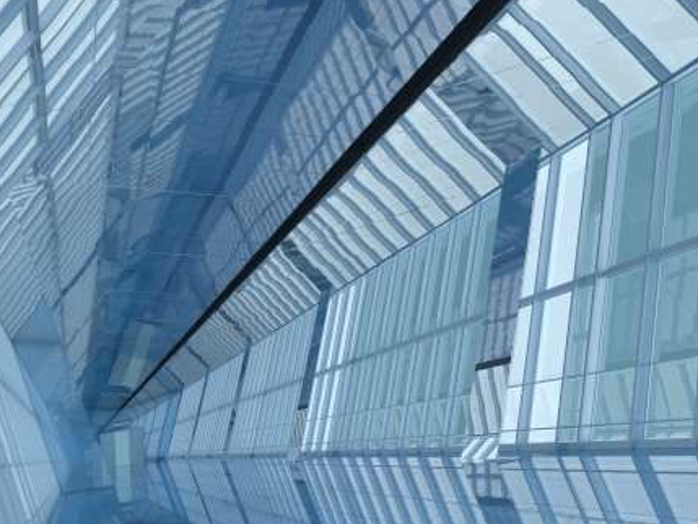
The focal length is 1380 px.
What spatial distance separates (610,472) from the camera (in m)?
14.2

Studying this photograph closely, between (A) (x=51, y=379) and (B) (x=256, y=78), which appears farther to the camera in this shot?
(A) (x=51, y=379)

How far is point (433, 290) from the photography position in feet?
174

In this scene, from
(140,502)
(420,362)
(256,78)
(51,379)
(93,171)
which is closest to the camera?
(256,78)

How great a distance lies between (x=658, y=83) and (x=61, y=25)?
9495 mm

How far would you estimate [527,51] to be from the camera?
12459 mm

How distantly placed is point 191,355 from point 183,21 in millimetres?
43117

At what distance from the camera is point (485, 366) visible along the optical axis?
70.9 feet

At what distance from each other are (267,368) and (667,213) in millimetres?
23440

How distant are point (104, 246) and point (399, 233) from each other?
7369mm

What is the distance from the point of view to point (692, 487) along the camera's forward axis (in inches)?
436

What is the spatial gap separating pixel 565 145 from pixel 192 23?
10725 millimetres

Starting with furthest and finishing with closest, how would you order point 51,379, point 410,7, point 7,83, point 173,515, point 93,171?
point 173,515 → point 51,379 → point 93,171 → point 7,83 → point 410,7

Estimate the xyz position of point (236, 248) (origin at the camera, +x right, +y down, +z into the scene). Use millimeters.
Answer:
(-1765, -282, 23228)

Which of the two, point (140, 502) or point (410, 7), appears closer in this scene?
point (410, 7)

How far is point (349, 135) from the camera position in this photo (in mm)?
14632

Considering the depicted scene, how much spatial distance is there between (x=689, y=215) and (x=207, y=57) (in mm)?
28123

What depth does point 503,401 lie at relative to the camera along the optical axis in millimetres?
20267

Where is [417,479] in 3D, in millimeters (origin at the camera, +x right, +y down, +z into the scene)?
(936, 2680, 19230)

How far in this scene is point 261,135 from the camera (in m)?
14.9

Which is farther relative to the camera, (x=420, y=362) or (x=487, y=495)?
(x=420, y=362)

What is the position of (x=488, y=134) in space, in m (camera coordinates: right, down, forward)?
(1.74, -1.56, 17.67)

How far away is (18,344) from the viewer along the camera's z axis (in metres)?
19.2
